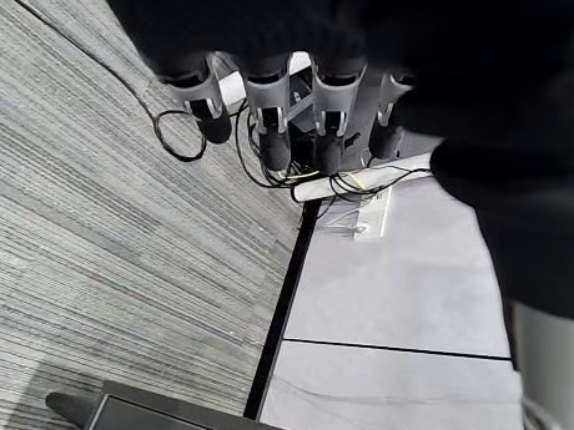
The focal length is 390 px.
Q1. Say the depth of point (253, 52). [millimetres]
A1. 83 millimetres.

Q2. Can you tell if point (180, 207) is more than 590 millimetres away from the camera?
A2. Yes.

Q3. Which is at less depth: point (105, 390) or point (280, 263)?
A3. Point (105, 390).

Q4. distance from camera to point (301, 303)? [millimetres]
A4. 918 millimetres.

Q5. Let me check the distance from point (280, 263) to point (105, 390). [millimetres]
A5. 638 millimetres.

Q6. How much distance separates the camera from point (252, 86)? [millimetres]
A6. 144 millimetres.

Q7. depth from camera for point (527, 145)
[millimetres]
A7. 54 millimetres.

